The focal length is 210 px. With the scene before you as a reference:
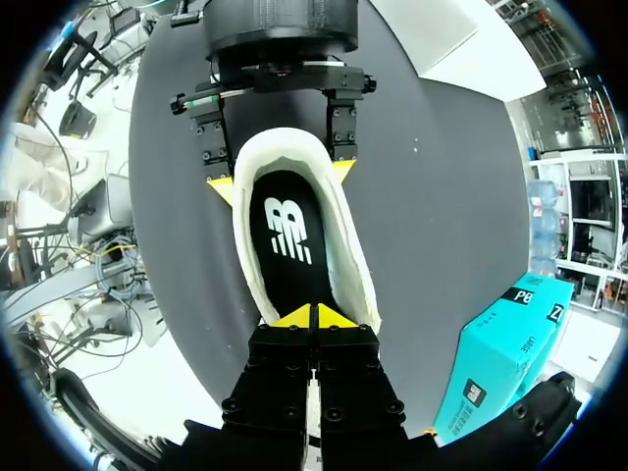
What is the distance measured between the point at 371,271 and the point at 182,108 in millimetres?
234

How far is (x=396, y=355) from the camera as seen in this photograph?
0.789 ft

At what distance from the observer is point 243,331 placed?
20.4cm

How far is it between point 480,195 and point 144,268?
1.551 ft

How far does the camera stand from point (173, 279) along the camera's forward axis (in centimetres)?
18.8

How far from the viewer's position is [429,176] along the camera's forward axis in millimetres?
225

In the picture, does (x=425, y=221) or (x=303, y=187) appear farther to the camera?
(x=425, y=221)

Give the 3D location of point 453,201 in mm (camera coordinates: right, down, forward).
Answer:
(188, -40, 235)

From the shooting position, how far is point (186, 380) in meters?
0.904

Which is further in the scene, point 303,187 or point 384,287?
point 384,287

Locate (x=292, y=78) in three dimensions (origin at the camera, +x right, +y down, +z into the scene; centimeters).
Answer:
(-1.5, -9.9, 10.7)

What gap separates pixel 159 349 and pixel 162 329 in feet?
1.346

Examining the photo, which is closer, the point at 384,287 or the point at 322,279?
the point at 322,279

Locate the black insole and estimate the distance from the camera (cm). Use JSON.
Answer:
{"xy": [290, 239], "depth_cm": 16.8}

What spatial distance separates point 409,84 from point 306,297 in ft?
0.975

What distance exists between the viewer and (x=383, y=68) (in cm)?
20.6

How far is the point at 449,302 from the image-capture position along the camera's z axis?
0.248 metres

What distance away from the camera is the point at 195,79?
0.561ft
